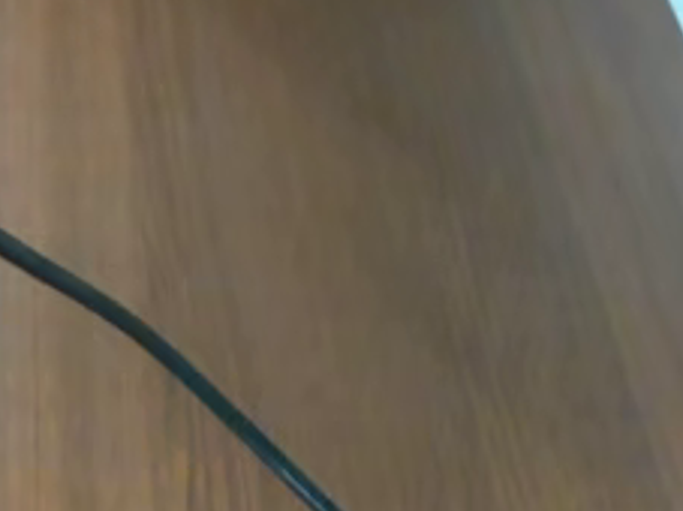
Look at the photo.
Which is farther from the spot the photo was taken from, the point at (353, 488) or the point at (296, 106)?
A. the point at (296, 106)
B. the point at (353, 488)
A
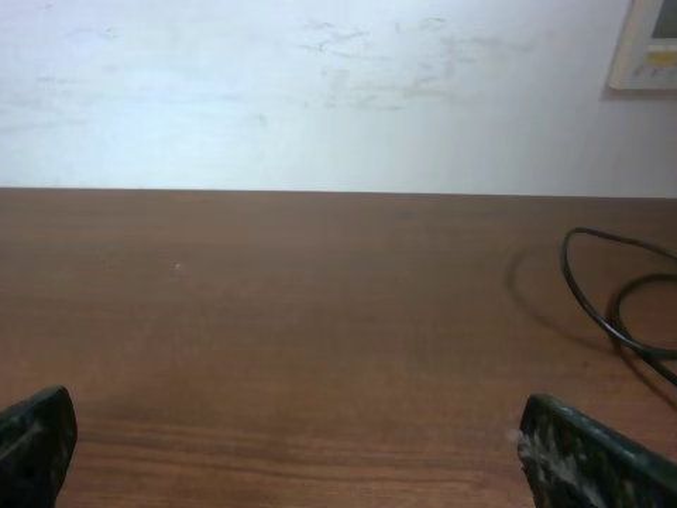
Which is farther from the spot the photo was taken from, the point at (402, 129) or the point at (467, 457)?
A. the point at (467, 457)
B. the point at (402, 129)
B
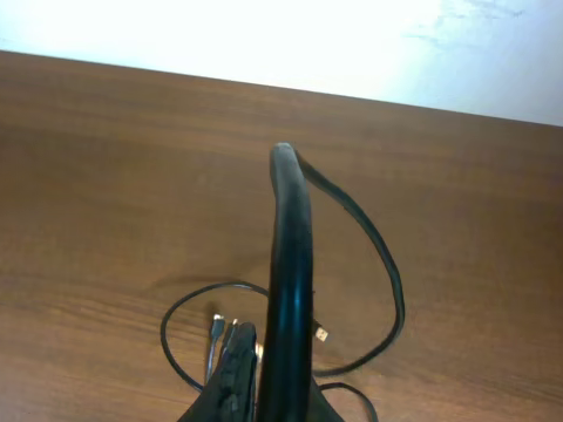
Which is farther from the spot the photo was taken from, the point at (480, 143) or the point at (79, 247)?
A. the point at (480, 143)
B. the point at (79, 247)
A
